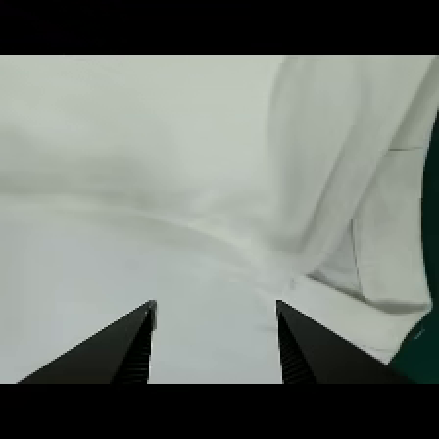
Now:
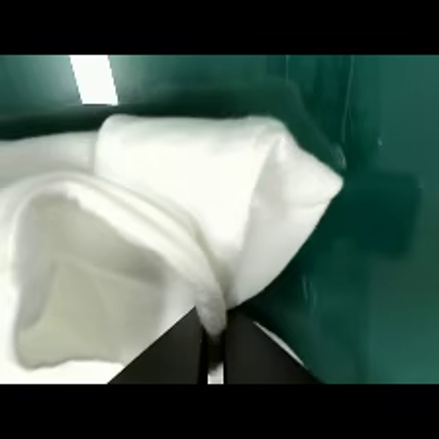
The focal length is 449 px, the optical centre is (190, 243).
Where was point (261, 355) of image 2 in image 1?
on the gripper
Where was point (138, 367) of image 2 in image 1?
on the gripper
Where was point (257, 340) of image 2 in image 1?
on the gripper
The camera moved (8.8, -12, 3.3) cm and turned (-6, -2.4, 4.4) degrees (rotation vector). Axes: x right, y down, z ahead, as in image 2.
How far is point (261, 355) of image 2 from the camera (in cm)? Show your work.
Same point in image 1: it moves with the camera, so can't triangulate
Depth ~ 12.1 cm
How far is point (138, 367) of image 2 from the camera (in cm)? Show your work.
Same point in image 1: it moves with the camera, so can't triangulate
Depth ~ 11.1 cm
